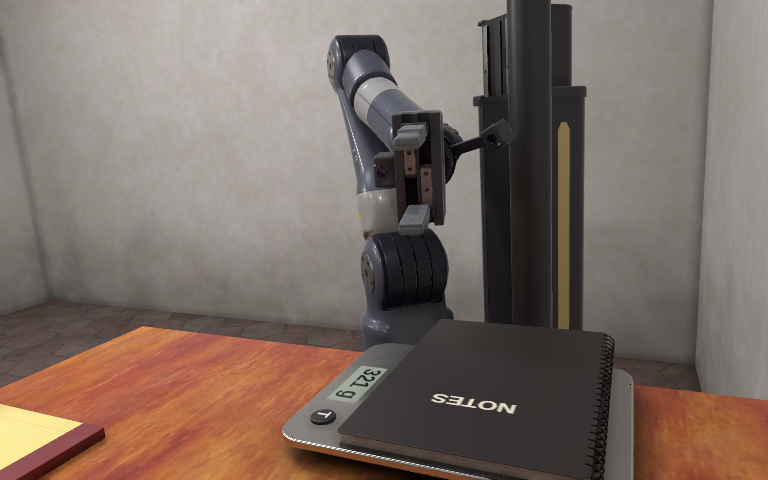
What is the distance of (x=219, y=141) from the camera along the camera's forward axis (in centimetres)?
271.1

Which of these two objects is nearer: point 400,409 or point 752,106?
point 400,409

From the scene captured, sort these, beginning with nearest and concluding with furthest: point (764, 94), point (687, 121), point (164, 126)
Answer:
1. point (764, 94)
2. point (687, 121)
3. point (164, 126)

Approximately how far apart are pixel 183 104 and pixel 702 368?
252.4 centimetres

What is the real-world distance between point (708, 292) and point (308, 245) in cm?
165.4

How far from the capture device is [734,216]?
133.7cm

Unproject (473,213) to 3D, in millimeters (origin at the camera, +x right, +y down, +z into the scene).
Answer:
(369, -109, 2262)

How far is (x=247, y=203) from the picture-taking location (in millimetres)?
2720

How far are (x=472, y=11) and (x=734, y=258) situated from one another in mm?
1304

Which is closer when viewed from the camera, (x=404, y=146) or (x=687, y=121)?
(x=404, y=146)

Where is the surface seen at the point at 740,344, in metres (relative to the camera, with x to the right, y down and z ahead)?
(0.798, 0.234, 1.229)

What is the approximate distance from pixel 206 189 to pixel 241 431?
256.4 cm

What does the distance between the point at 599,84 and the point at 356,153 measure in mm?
1447

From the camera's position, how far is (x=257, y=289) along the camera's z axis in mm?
2808

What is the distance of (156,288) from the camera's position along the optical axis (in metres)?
3.103

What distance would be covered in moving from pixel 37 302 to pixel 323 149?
2.260m

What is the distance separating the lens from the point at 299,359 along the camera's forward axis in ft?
1.733

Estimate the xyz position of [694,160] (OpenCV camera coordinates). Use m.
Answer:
(1.076, -0.276, 1.902)

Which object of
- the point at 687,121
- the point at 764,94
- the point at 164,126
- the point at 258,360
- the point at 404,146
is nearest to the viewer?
the point at 404,146

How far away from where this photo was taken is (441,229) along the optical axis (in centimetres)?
233.3

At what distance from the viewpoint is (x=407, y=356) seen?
44.5cm

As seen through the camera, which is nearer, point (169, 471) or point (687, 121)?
point (169, 471)

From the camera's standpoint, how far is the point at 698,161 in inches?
74.70
